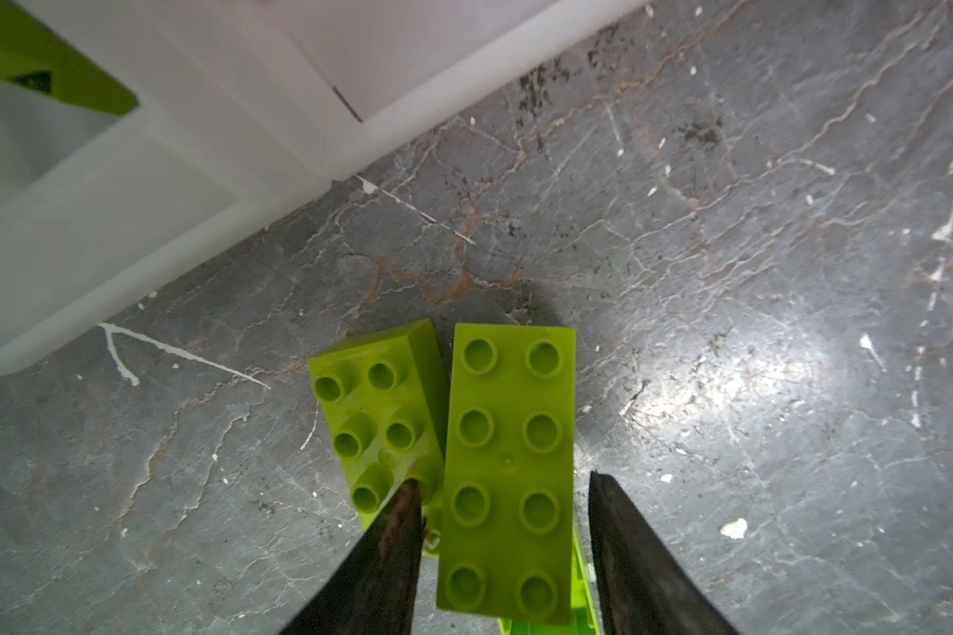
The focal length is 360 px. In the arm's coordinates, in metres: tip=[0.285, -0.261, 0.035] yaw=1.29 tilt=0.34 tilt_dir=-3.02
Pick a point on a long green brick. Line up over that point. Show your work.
Long green brick: at (509, 472)
Spot straight below the gripper: (504, 506)
Gap right in the image: about 0.001 m
Gap up in the image: about 0.013 m
Image right, in the arm's axes = (cos(yaw), sin(yaw)) = (cos(1.29), sin(1.29)) = (0.277, 0.961)
Image up, in the arm's axes = (-sin(yaw), cos(yaw)) = (-0.961, 0.277)
Move = gap right * image right + gap up * image up = 0.001 * (0.277, 0.961) + 0.013 * (-0.961, 0.277) = (-0.012, 0.005) m
New position = tip + move = (0.285, -0.261) + (-0.012, 0.005) = (0.273, -0.256) m
Length of the move = sqrt((-0.012)^2 + 0.005^2) = 0.013 m
Already lined up (within 0.02 m)? 0.013 < 0.02, so yes
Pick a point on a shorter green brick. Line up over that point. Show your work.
Shorter green brick: at (373, 407)
Spot straight below the gripper: (504, 506)
Gap right in the image: about -0.037 m
Gap up in the image: about 0.021 m
Image right, in the arm's axes = (cos(yaw), sin(yaw)) = (cos(1.29), sin(1.29)) = (0.277, 0.961)
Image up, in the arm's axes = (-sin(yaw), cos(yaw)) = (-0.961, 0.277)
Move = gap right * image right + gap up * image up = -0.037 * (0.277, 0.961) + 0.021 * (-0.961, 0.277) = (-0.030, -0.030) m
New position = tip + move = (0.285, -0.261) + (-0.030, -0.030) = (0.255, -0.291) m
Length of the move = sqrt((-0.030)^2 + (-0.030)^2) = 0.042 m
Already lined up (within 0.02 m)? 0.042 >= 0.02, so no
